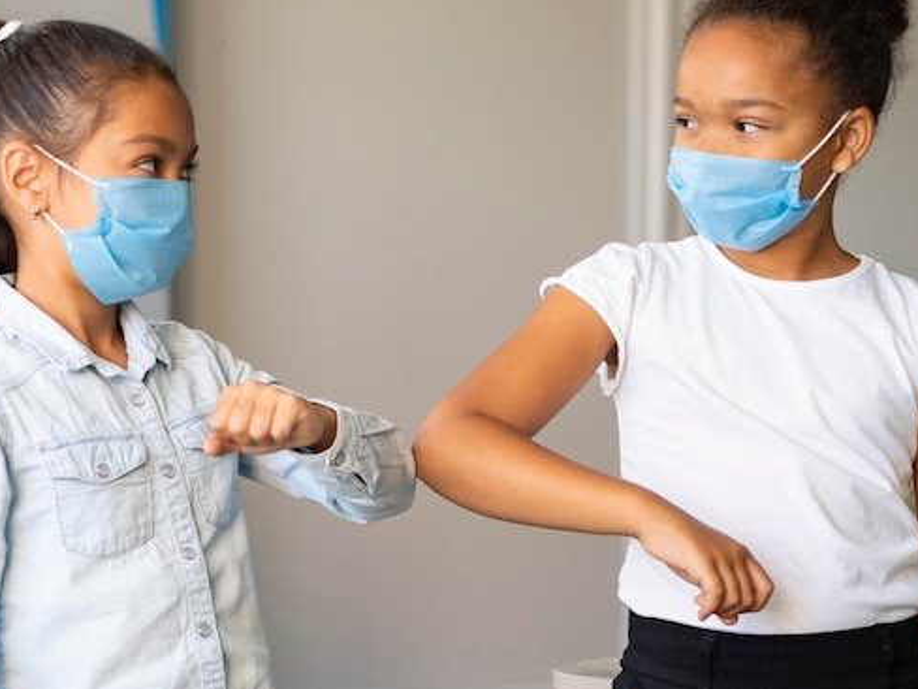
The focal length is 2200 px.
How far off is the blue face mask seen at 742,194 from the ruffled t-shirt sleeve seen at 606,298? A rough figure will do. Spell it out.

fourteen centimetres

